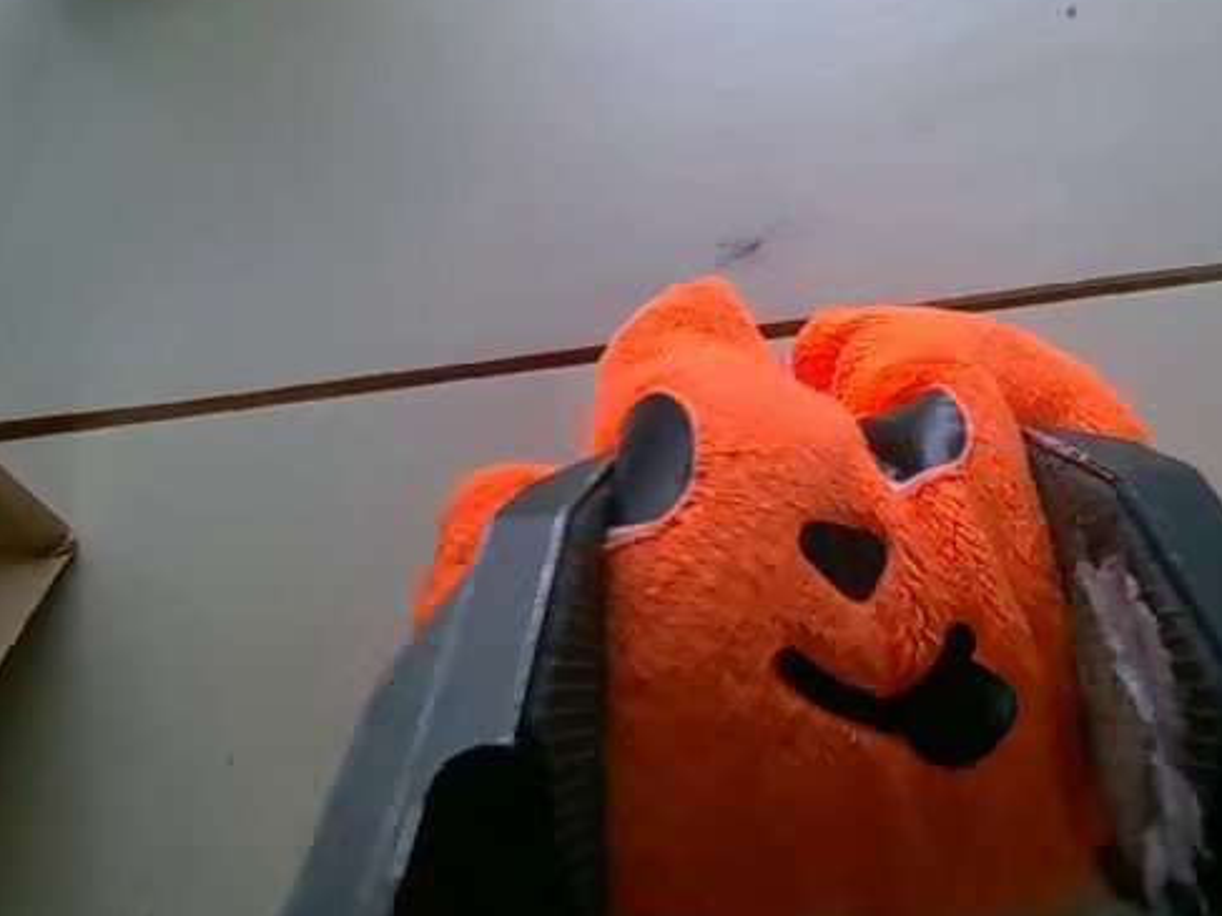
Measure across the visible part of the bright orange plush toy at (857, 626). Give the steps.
Physical span ≈ 4.1 cm
Opposite edges: (608, 605), (1070, 645)
Span in pixels = √((1070 − 608)² + (645 − 605)²) = 464 px
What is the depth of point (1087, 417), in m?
0.11
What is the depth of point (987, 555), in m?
0.09
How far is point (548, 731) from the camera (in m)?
0.07
